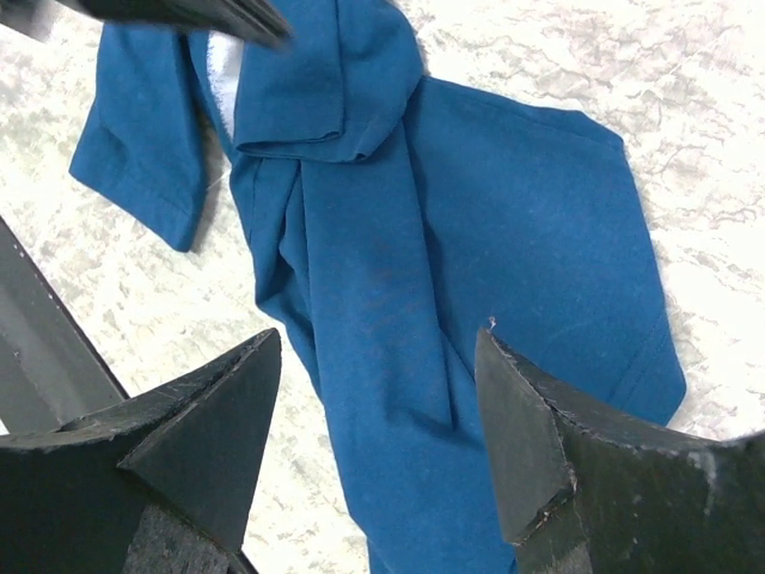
Tell me the distance from the camera to the fabric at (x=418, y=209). [centimetres]
=> 25.1 centimeters or so.
Is the fabric on the left or right of the gripper as seen in the photo?
=> Right, no doubt.
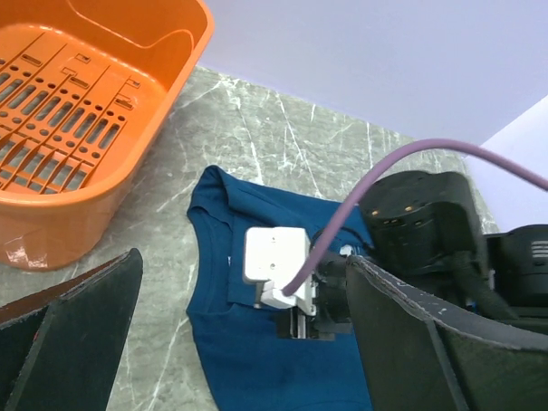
Tell me the distance from the camera to the blue cloth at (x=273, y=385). [centimetres]
=> 39.9 centimeters or so.
Is the blue cloth on the left or right of the gripper as seen in the photo?
=> Right, no doubt.
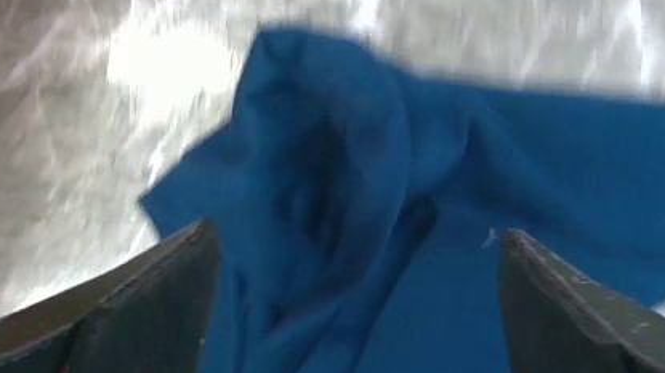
Tell me the distance from the camera to the blue cloth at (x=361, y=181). [centimetres]
=> 21.5 centimeters or so.
